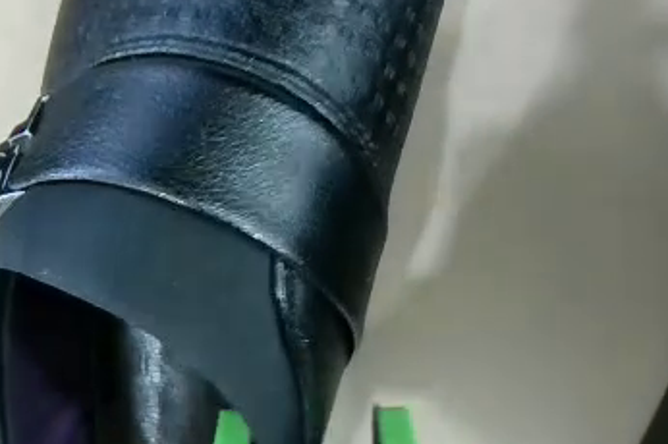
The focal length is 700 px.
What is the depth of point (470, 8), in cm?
16.4
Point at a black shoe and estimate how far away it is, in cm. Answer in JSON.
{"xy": [178, 259], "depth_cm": 10.5}
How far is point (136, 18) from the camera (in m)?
0.120
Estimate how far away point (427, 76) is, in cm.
17.1
